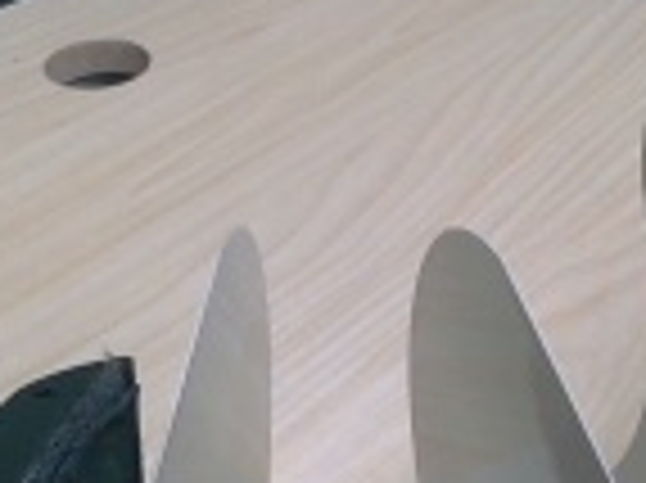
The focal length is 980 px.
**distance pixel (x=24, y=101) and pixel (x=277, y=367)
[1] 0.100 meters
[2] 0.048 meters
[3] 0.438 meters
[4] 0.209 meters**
[4] 0.209 meters

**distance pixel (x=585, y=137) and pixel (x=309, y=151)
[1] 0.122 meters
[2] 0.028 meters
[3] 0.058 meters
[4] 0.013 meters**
[1] 0.122 meters

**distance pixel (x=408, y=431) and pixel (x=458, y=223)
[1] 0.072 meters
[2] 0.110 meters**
[2] 0.110 meters

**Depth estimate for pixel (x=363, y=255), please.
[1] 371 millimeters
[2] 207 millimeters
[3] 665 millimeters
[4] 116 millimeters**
[1] 371 millimeters

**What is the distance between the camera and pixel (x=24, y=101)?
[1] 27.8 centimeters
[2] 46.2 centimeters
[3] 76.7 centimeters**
[2] 46.2 centimeters

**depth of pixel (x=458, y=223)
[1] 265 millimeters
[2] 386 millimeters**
[2] 386 millimeters

